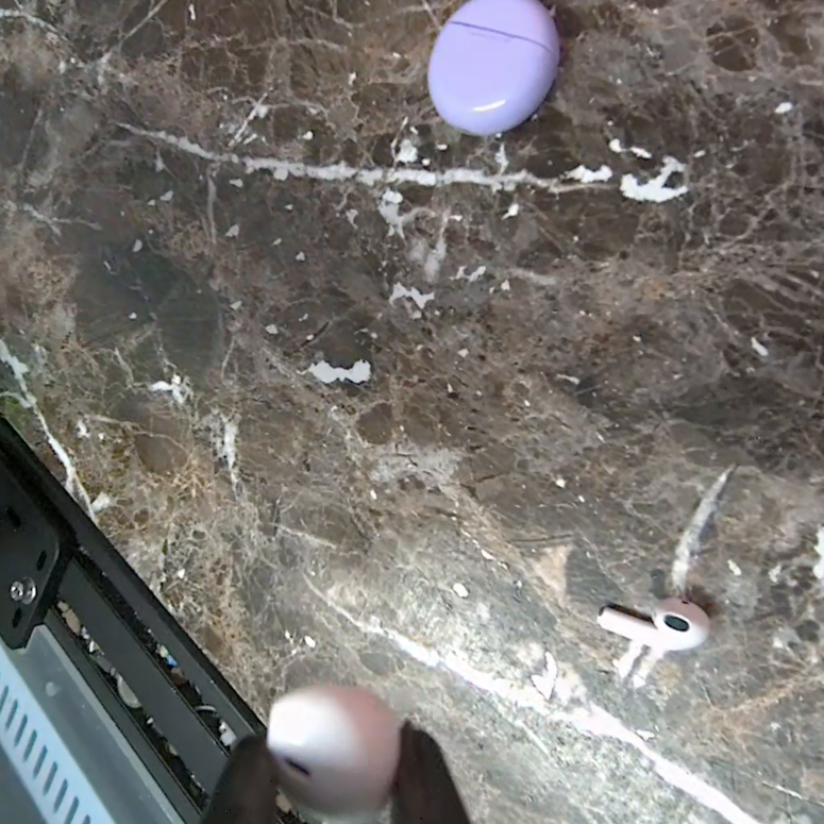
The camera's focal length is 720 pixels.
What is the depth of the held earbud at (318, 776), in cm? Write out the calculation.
Physical span ≈ 1.4 cm
Edge pixels: (278, 773), (392, 783)
Span in pixels = √((392 − 278)² + (783 − 773)²) = 114 px
Distance = focal length × physical span ÷ span in pixels = 720 × 1.4 ÷ 114 = 8.8 cm
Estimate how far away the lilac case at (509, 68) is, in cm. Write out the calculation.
Physical span ≈ 4.7 cm
Edge pixels: (439, 34), (550, 89)
Span in pixels = √((550 − 439)² + (89 − 34)²) = 124 px
Distance = focal length × physical span ÷ span in pixels = 720 × 4.7 ÷ 124 = 27.3 cm
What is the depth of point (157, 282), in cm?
37.8
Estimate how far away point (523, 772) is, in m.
0.244
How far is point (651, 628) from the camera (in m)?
0.223
